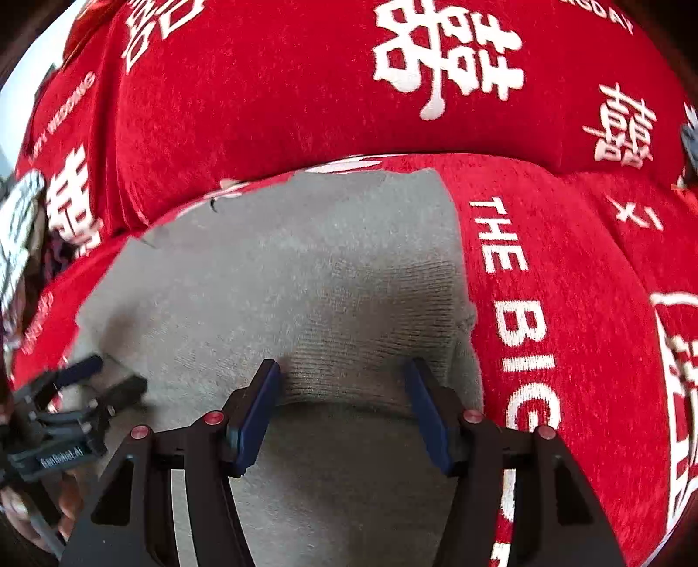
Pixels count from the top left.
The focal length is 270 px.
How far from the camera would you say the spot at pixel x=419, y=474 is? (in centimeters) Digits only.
9.4
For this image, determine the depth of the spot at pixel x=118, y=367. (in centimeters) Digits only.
16.1
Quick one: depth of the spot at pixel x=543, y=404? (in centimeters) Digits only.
10.0
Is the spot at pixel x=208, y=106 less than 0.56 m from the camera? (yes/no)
Yes
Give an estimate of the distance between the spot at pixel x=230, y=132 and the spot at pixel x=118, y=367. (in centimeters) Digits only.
30.7
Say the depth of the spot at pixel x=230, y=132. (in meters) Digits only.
0.285
